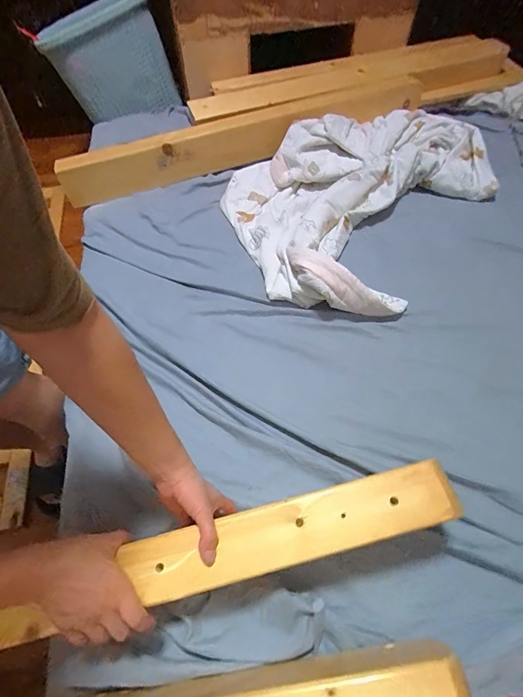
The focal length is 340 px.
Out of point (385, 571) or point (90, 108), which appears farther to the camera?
point (90, 108)

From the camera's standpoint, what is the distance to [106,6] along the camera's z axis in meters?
1.141

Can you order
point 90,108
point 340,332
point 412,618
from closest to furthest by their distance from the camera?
point 412,618, point 340,332, point 90,108

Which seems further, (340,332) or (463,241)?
(463,241)

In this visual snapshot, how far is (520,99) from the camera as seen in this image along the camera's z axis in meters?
1.181

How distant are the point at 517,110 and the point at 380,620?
159.2 cm

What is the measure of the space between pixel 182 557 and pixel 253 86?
134.1 centimetres

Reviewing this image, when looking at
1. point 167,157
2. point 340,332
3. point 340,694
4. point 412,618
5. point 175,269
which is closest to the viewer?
point 340,694

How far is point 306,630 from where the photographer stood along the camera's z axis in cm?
41.9

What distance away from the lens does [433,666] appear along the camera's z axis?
0.334 m

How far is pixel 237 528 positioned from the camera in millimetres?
412

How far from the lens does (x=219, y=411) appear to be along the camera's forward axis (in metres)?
0.599

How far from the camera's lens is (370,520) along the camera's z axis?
405mm

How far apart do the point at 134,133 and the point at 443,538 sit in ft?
4.786

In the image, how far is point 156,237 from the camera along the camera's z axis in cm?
84.5

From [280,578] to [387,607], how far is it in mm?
145

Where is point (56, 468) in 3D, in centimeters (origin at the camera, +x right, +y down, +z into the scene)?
(-50.6, 29.6, 84.4)

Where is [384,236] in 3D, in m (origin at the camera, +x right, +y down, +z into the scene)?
(0.319, -0.292, 0.890)

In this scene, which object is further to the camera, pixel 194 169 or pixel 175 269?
pixel 194 169

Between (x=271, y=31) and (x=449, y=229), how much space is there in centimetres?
85.4

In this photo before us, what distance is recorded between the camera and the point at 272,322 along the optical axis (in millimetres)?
703

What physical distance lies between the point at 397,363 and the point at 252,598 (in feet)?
1.505

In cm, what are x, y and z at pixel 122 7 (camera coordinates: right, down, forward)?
(-46.0, -113.0, 112.9)
